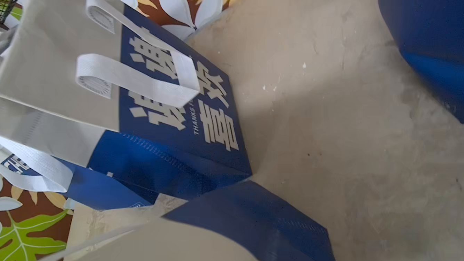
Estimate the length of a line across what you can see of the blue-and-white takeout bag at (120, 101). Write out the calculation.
True span ~ 20.5 cm
Opposite edges: (80, 166), (166, 31)
Apparent span = sqrt((166 - 80)**2 + (166 - 31)**2) = 160 px
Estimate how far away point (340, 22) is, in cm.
34.8
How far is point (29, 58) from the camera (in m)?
0.181
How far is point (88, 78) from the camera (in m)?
0.212
